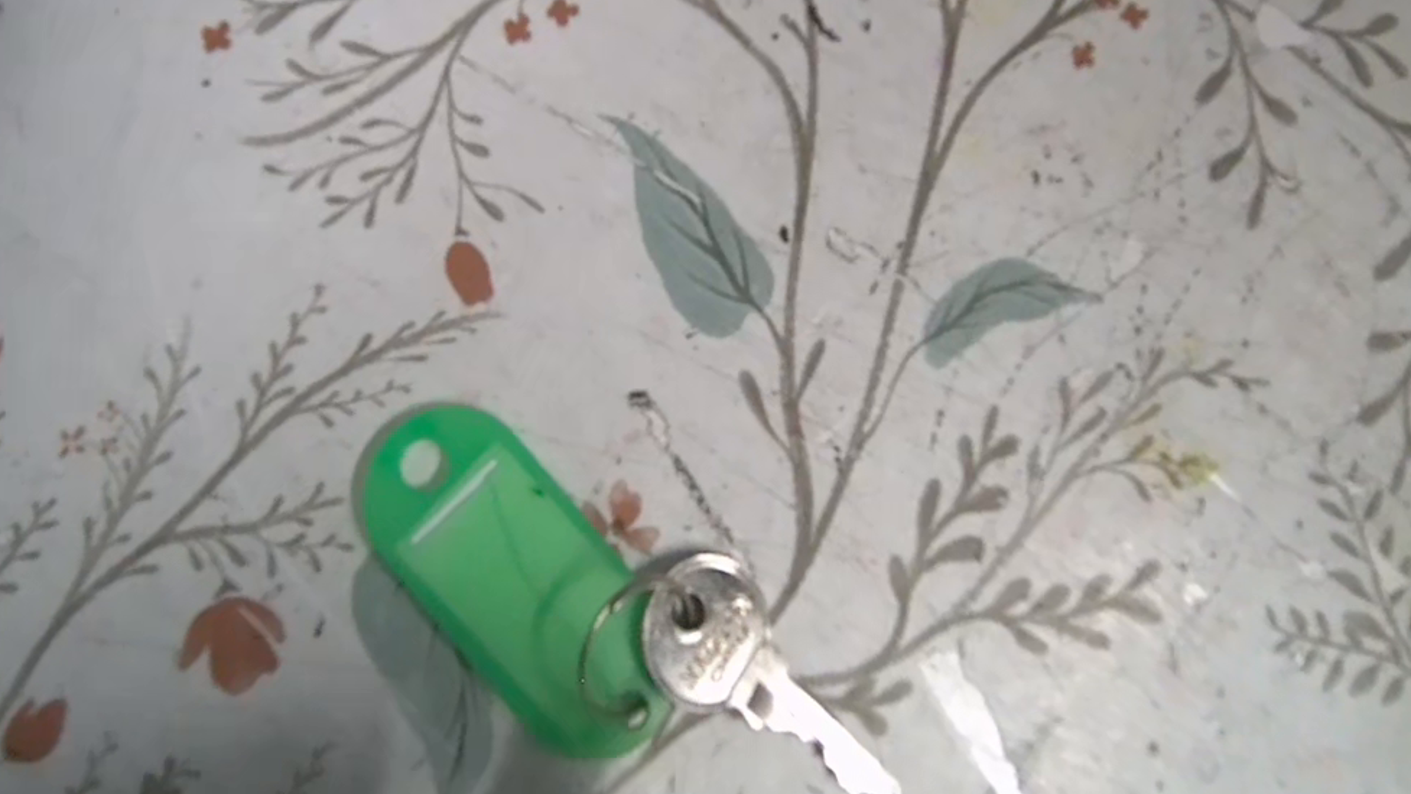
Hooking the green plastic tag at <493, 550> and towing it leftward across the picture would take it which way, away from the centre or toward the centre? Away from the centre
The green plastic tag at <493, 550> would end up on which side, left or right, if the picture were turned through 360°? Left
